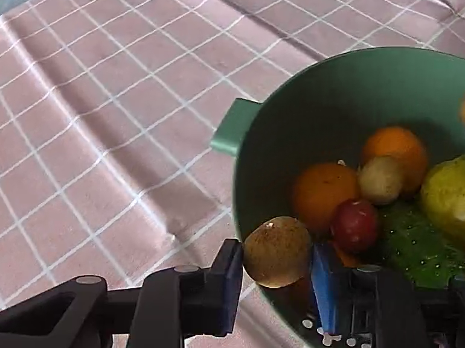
The width of the small red tomato is 1 in.
In this image, the depth of the small red tomato is roughly 9 in.
